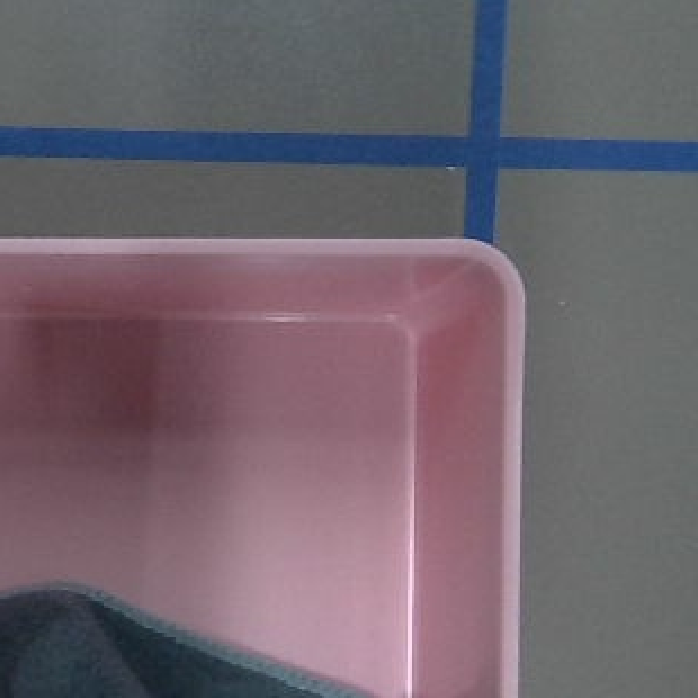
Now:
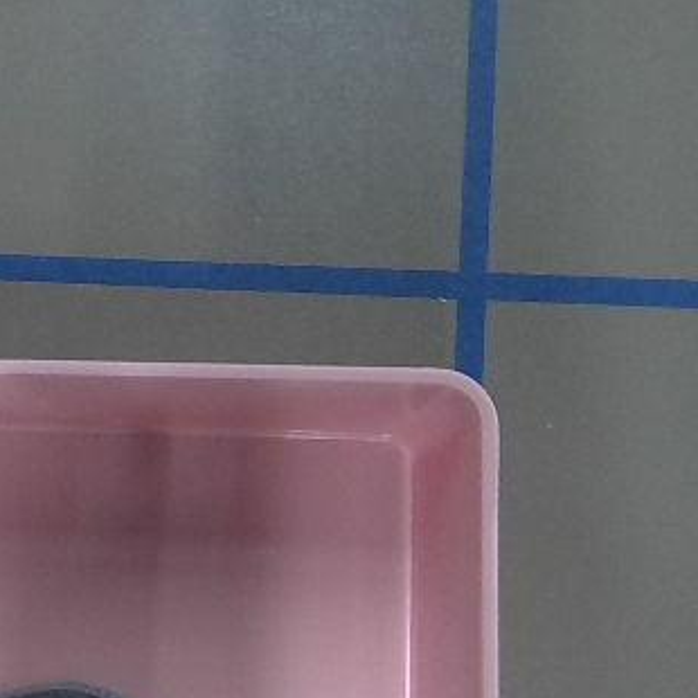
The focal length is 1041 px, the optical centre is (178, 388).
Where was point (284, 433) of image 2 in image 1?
[281, 315]
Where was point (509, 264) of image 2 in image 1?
[524, 128]
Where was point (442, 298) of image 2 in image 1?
[450, 166]
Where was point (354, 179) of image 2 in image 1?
[355, 36]
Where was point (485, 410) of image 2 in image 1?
[511, 286]
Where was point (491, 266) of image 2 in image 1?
[504, 131]
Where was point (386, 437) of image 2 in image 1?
[390, 318]
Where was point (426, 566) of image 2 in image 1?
[433, 454]
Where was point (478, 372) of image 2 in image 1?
[488, 247]
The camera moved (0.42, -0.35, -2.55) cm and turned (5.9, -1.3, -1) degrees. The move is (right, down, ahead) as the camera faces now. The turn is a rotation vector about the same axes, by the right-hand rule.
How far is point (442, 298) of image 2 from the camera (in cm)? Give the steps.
In image 1: (450, 166)
Lens distortion: small
Corrected for the turn = (450, 166) rotated by (-5.9, 1.3, 1) degrees = (474, 280)
Shift in x = 474 − 442 = 32 px
Pixels from centre = 474 − 178 = 296 px
Depth = (focal length × move right − pixels from centre × move ahead) / shift = (1041 × 0.42 − 296 × (-2.55)) / 32 = (437.22 − (-754.8)) / 32 = 1192.02 / 32 = 37.3 cm
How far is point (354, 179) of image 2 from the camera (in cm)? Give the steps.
In image 1: (355, 36)
Lens distortion: small
Corrected for the turn = (355, 36) rotated by (-5.9, 1.3, 1) degrees = (379, 154)
Shift in x = 379 − 354 = 25 px
Pixels from centre = 379 − 178 = 201 px
Depth = (focal length × move right − pixels from centre × move ahead) / shift = (1041 × 0.42 − 201 × (-2.55)) / 25 = (437.22 − (-512.55)) / 25 = 949.77 / 25 = 38.0 cm
